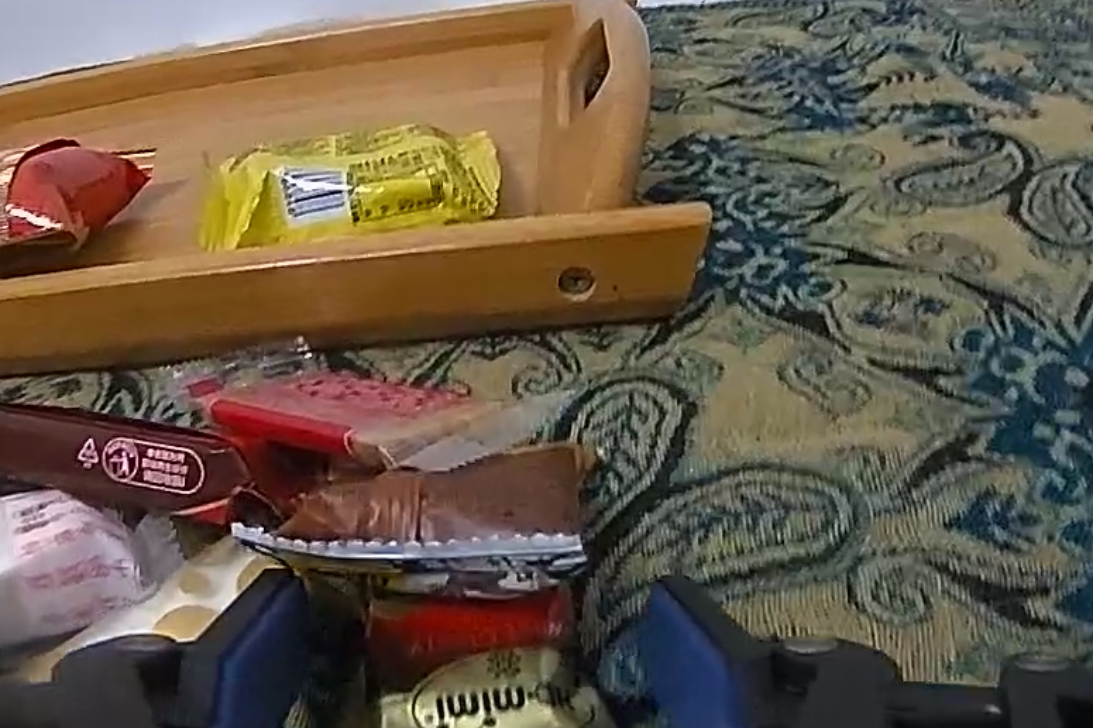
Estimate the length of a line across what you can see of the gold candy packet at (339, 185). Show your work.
Real span ≈ 8.3 cm
Opposite edges: (203, 203), (498, 165)
Apparent span = √((498 − 203)² + (203 − 165)²) = 297 px
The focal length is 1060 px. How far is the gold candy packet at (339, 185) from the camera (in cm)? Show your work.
Depth = focal length × real span / apparent span = 1060 × 8.3 / 297 = 29.6 cm
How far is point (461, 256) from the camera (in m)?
0.239
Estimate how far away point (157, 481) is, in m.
0.188
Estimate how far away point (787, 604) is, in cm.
17.0
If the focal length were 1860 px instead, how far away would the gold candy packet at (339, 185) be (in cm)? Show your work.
Depth = focal length × real span / apparent span = 1860 × 8.3 / 297 = 52.0 cm
